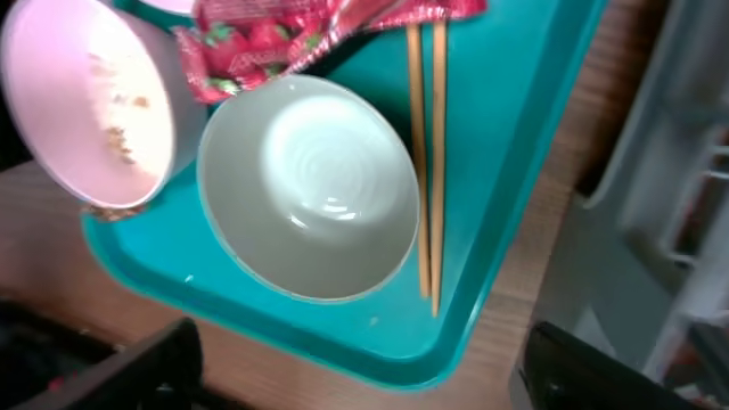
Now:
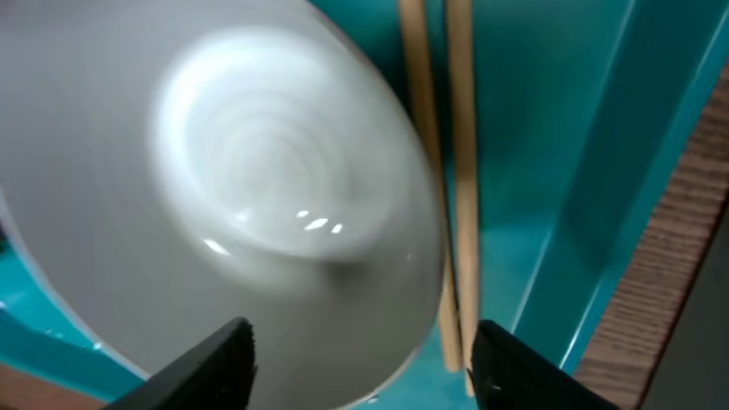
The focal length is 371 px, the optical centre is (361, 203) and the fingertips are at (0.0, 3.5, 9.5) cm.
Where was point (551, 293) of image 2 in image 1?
[479, 251]
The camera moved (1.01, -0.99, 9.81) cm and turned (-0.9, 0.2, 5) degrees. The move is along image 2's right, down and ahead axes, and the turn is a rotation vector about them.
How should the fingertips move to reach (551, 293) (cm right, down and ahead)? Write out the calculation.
Match in image 1: (479, 251)
Lens distortion: small
Without the rotation = (479, 251) rotated by (0.9, -0.2, -5) degrees = (481, 235)
Disparity in x = 481 − 551 = -70 px
Pixels from centre = 481 − 361 = 120 px
Depth = (focal length × move right − pixels from centre × move ahead) ÷ disparity = (371 × 1.01 − 120 × 9.81) ÷ (-70) = (374.71 − 1177.2) ÷ (-70) = -802.49 ÷ (-70) = 11.5 cm
Right of the camera = (x − centre x) × depth ÷ focal length = (551 − 361) × 11.5 ÷ 371 = 5.9 cm
Down from the camera = (y − centre y) × depth ÷ focal length = (293 − 203) × 11.5 ÷ 371 = 2.8 cm
Offset = (right, down, depth) − fingertips = (5.9, 2.8, 11.5) − (0.0, 3.5, 9.5) = (5.9, -0.7, 2.0) cm
Between the fingers? no
